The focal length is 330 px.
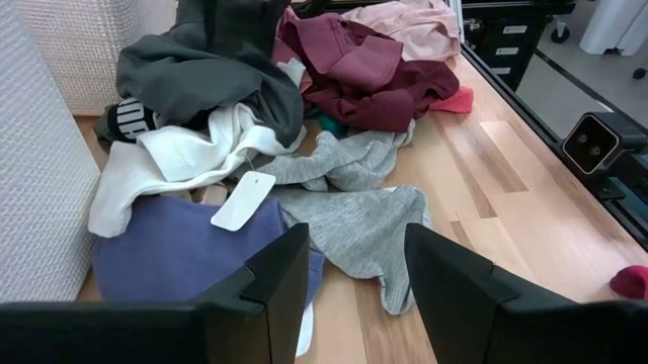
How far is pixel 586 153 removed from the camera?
29.5 centimetres

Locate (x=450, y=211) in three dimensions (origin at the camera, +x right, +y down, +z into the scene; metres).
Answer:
(0.106, 0.023, 0.282)

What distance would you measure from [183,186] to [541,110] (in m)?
2.101

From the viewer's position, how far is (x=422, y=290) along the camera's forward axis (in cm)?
8.8

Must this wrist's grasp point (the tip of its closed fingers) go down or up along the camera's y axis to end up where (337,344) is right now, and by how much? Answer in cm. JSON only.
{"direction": "down", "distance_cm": 8.1}

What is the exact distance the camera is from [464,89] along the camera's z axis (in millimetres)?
380

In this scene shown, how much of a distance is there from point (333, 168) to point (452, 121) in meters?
0.189

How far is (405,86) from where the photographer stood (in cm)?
35.8

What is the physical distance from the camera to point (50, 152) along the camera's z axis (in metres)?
0.205

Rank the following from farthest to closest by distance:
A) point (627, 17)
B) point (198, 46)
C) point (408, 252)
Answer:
point (627, 17) > point (198, 46) > point (408, 252)

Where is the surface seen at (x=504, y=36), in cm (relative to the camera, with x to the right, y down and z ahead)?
(34.6, -28.9, 63.2)

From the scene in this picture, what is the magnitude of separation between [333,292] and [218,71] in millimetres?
202

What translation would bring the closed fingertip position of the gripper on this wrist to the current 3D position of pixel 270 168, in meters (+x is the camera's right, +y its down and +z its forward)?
(-0.053, -0.032, 0.142)

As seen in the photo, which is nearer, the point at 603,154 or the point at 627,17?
the point at 603,154

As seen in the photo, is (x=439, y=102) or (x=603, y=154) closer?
(x=603, y=154)

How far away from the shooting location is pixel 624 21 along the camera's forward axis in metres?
2.137

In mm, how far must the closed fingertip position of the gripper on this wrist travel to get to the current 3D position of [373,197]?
158

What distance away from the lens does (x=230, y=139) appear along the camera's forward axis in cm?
26.6

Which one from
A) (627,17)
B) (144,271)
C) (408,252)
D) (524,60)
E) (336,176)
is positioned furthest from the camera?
(627,17)

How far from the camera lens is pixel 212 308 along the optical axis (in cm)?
3.8

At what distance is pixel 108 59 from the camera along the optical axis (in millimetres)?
328

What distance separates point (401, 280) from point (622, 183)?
0.753 ft

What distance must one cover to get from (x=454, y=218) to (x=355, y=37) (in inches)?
11.77

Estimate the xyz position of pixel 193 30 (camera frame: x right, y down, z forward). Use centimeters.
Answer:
(-13.0, -15.1, 31.7)

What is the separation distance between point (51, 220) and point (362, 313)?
20.9cm

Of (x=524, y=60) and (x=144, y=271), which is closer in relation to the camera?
(x=144, y=271)

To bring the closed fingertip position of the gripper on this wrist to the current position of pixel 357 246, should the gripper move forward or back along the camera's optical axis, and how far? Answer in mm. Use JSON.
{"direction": "forward", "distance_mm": 123}
